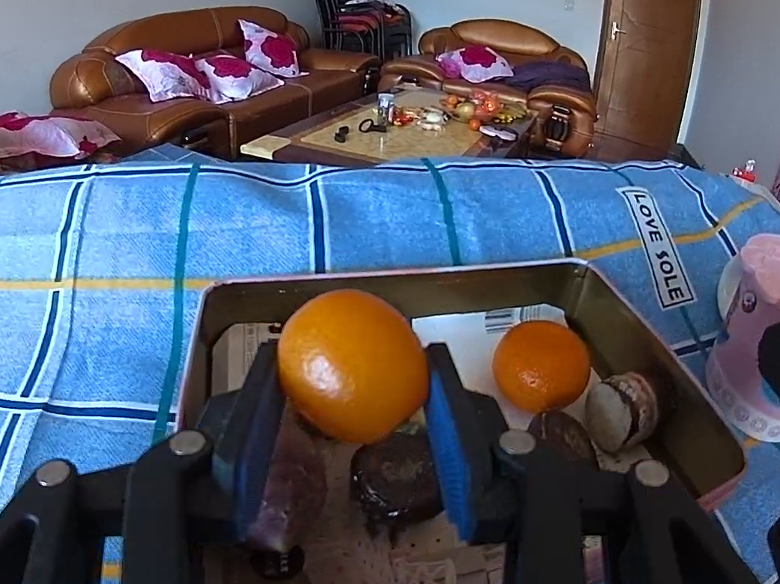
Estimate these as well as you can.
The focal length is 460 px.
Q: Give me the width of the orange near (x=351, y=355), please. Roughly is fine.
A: 0.03 m
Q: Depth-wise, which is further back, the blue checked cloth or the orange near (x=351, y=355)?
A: the blue checked cloth
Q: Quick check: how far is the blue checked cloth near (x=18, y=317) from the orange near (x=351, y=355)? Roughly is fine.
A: 0.23 m
